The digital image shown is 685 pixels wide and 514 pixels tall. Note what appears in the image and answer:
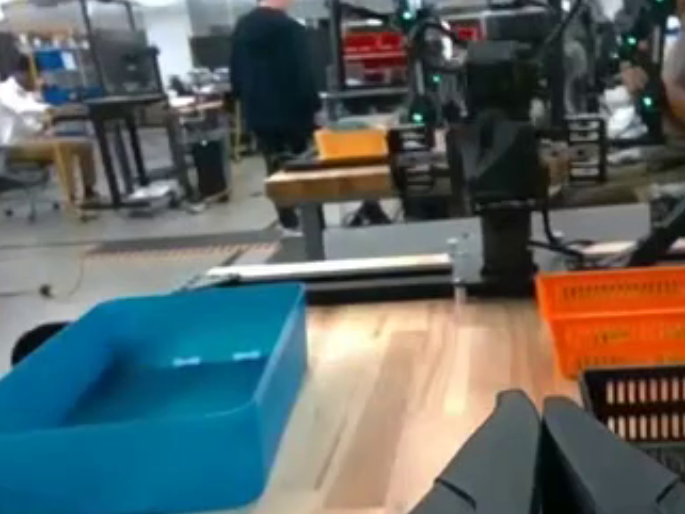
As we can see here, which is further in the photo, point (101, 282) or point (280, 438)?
point (101, 282)

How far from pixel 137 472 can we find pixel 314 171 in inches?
59.53

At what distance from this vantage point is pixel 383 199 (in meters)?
1.83

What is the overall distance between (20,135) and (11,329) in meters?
2.26

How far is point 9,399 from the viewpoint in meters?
0.52

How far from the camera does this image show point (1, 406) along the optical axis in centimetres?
51.4

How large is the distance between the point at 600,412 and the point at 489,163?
0.21m

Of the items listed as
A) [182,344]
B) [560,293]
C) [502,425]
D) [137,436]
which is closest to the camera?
[502,425]

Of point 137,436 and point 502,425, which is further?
point 137,436

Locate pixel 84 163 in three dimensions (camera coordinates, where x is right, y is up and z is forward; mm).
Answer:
(-1886, 688, 5718)

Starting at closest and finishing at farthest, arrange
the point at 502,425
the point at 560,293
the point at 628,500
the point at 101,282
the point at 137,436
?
1. the point at 628,500
2. the point at 502,425
3. the point at 137,436
4. the point at 560,293
5. the point at 101,282

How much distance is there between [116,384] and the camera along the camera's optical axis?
0.65 metres

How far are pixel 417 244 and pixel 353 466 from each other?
126.1 cm

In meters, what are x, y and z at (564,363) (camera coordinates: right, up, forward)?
(0.175, -0.084, 0.523)

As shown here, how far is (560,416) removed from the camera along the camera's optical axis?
0.09m

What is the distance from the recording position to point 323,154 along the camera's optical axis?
203.5 cm

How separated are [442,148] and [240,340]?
0.838 feet

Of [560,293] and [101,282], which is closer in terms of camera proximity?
[560,293]

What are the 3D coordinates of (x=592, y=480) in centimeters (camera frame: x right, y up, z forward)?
(2.7, -2.4, 7.0)

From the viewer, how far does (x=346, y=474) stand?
1.473 ft

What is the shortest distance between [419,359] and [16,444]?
0.31m

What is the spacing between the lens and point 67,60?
5.51 m

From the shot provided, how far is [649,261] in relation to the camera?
704 millimetres
